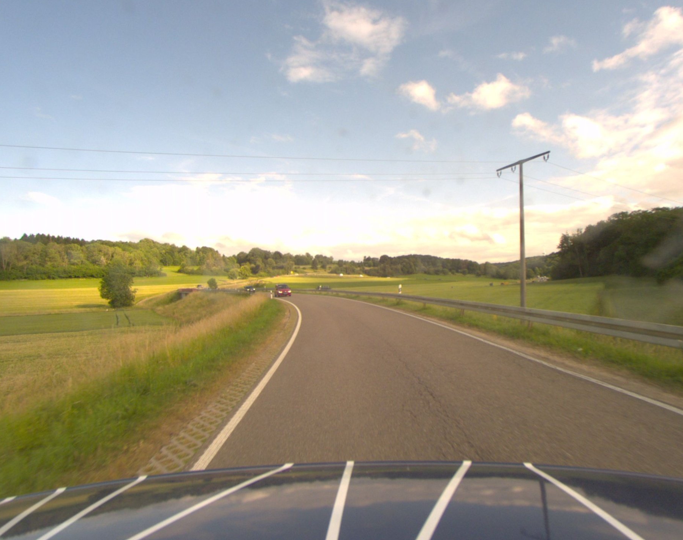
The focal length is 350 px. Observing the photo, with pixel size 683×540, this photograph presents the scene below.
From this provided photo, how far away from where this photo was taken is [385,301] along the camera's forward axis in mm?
23894

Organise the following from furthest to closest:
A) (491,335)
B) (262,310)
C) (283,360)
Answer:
1. (262,310)
2. (491,335)
3. (283,360)

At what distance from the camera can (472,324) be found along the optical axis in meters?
11.1

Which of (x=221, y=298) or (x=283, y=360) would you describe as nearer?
(x=283, y=360)

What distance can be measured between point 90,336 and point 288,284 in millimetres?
25442

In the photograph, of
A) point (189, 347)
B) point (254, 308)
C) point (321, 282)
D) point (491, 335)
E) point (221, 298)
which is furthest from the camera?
point (221, 298)

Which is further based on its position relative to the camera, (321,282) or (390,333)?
(321,282)

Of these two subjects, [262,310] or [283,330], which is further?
[262,310]

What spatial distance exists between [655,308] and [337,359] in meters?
73.5

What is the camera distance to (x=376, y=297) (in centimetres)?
2774

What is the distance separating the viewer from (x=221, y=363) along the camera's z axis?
298 inches

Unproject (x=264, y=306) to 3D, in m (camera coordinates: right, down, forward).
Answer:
(-5.90, 2.82, 26.51)

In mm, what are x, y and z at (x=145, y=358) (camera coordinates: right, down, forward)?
(-4510, 2038, 7966)

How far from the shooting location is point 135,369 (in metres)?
6.54

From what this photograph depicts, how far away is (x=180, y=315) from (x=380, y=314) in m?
65.8

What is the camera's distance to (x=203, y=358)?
880 cm

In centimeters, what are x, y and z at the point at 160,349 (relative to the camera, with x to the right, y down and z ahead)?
(-472, 209, 904)

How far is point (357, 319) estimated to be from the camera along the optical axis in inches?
610

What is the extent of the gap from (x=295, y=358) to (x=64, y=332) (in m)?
59.1

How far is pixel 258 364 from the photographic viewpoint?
25.1 feet

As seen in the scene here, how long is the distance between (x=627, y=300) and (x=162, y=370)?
94.2m

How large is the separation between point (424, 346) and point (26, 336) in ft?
191

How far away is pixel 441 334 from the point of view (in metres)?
10.2
